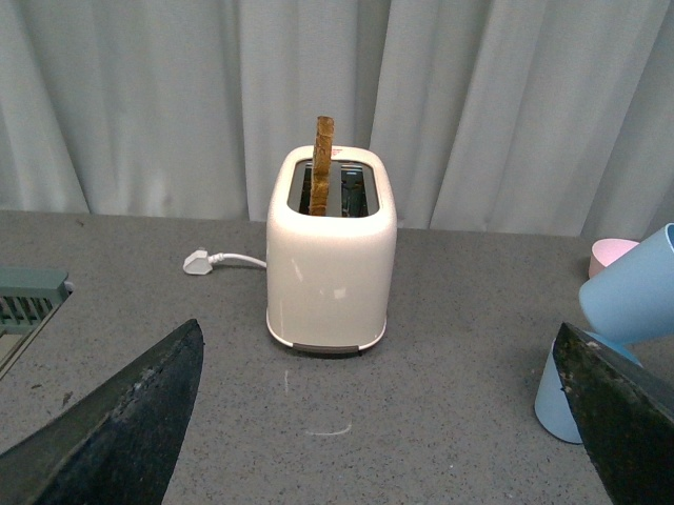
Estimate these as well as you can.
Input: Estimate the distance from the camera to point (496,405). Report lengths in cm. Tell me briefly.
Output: Around 42.7 cm.
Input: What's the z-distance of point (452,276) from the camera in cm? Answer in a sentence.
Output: Point (452,276) sits about 61.5 cm away.
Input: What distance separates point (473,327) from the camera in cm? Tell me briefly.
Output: 52.2 cm, roughly.
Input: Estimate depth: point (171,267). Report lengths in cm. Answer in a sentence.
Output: Point (171,267) sits about 59.7 cm away.
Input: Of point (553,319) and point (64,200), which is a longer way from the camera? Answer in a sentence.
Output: Point (64,200) is more distant.
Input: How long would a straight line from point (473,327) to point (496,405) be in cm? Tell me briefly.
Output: Around 11.5 cm.
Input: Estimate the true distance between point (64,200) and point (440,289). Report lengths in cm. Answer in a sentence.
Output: That's roughly 62.5 cm.
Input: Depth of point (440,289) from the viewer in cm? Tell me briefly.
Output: Around 58.6 cm.
